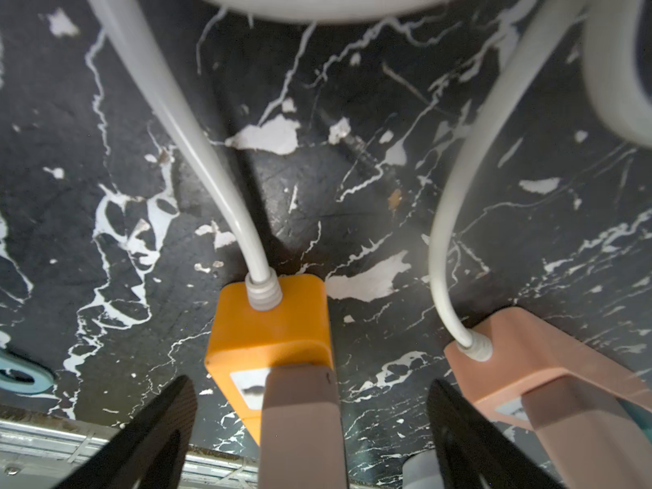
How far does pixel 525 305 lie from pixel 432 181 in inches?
3.79

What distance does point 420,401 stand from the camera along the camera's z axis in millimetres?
210

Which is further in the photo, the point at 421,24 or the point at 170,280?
the point at 170,280

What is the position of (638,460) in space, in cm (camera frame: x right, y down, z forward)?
(11.2, 7.2, 10.5)

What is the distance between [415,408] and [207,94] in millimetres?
235

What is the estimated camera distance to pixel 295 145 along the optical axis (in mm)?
87

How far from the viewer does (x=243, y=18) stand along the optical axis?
67 millimetres

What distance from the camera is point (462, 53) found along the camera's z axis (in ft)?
0.251

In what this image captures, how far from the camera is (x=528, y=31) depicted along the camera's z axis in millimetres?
63

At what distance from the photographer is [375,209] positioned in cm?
10.5

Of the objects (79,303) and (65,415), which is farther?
(65,415)

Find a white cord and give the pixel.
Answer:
[169,104]

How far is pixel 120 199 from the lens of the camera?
0.306ft

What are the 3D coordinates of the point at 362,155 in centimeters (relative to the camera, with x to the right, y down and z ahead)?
(1.2, -2.8, 9.1)

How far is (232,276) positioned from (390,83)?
0.301ft

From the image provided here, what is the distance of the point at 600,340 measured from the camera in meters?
0.175

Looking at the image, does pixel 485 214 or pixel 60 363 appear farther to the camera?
pixel 60 363

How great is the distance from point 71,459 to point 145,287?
0.776ft
